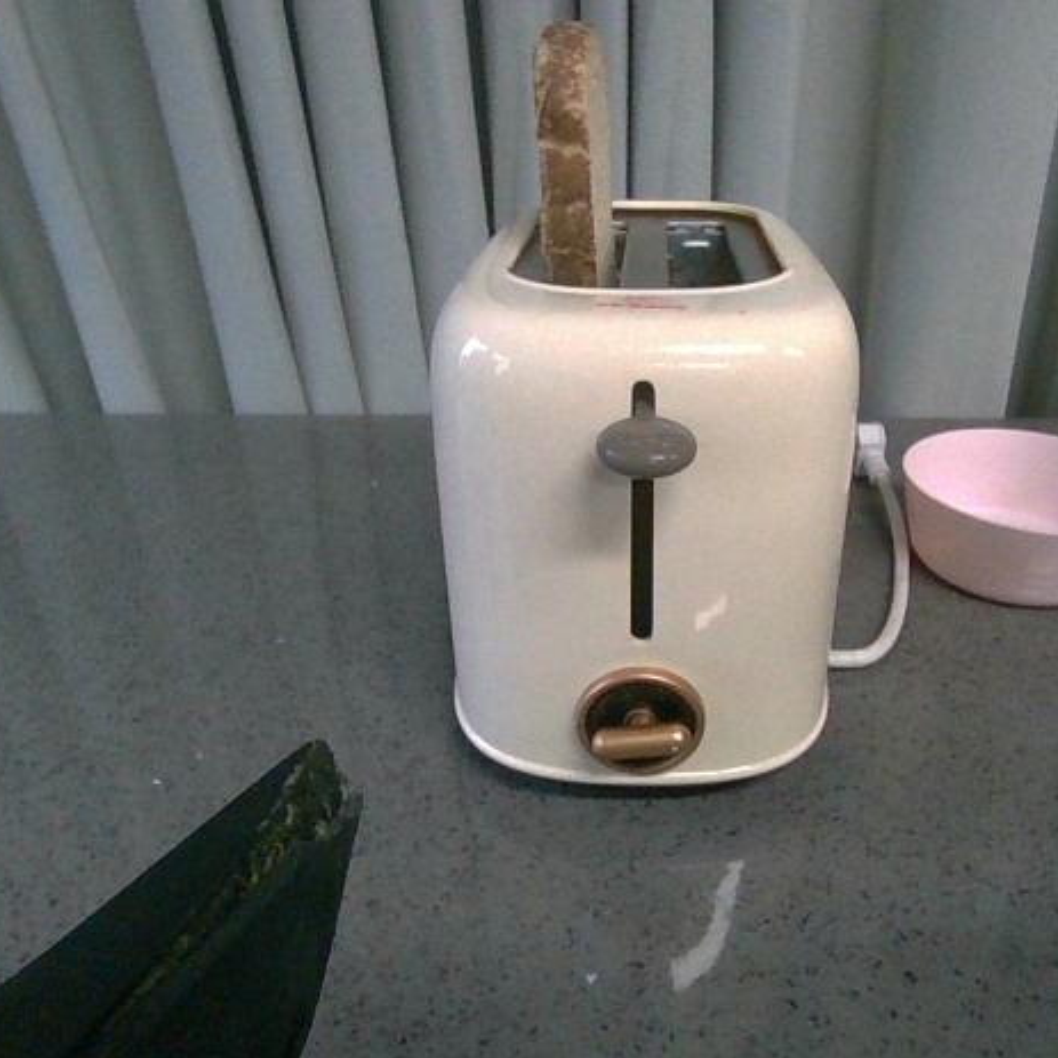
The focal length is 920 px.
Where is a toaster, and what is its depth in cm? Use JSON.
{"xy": [643, 435], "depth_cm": 22.1}
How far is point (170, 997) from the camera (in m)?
0.066
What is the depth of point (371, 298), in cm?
58.1
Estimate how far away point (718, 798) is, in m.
0.309
